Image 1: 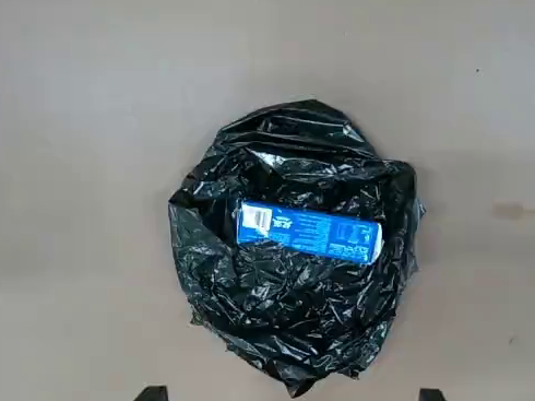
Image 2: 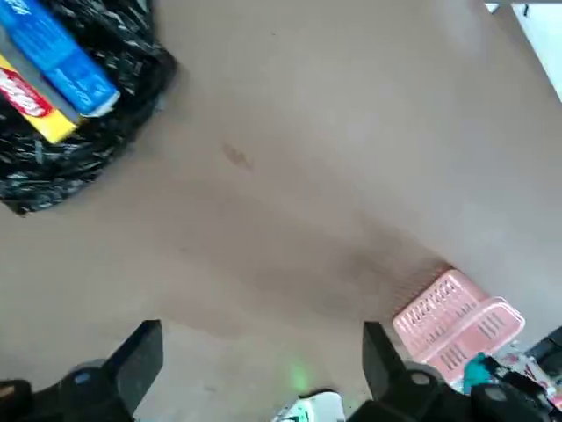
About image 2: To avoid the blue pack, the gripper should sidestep right.
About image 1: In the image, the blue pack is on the right.
